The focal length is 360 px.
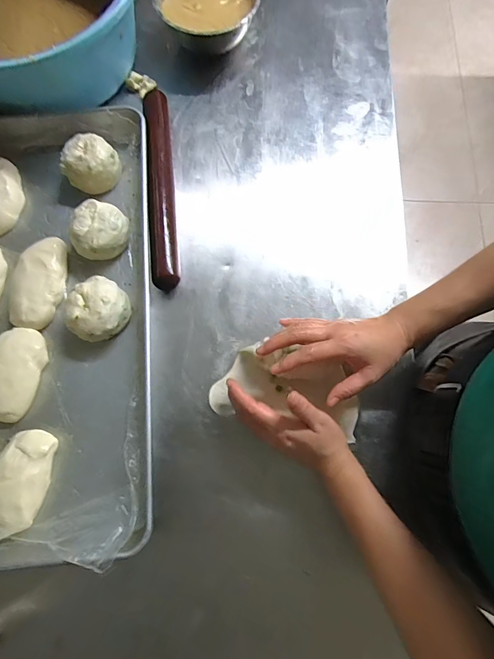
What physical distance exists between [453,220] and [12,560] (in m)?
1.721

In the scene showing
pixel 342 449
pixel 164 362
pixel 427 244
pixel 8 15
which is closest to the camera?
pixel 342 449

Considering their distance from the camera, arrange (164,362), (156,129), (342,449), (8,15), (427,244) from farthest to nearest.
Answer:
(427,244) → (8,15) → (156,129) → (164,362) → (342,449)

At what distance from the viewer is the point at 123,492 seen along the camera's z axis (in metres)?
0.434

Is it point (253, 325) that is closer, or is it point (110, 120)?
point (253, 325)

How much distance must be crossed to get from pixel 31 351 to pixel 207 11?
0.614 m

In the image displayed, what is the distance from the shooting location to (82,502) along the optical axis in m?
0.436

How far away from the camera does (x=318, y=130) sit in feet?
1.918

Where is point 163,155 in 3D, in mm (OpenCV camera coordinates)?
(-123, -255, 530)

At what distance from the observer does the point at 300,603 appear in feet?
1.373

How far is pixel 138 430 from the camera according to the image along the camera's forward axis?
1.496 feet

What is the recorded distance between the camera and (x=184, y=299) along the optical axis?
1.697ft

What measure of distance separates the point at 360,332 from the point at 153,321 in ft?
0.923

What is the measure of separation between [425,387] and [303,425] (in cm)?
15.2

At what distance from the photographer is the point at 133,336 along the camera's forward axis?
0.501 m

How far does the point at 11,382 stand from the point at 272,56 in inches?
26.45

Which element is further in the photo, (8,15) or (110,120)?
(8,15)

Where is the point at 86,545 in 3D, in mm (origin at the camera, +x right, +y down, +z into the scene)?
(-176, 238, 397)

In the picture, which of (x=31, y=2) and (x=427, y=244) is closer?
(x=31, y=2)

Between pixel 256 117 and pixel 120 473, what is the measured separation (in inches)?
22.68

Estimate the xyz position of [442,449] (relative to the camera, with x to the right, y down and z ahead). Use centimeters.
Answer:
(19.3, 11.8, 35.7)

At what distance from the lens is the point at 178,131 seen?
587mm

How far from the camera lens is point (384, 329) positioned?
40.4 centimetres
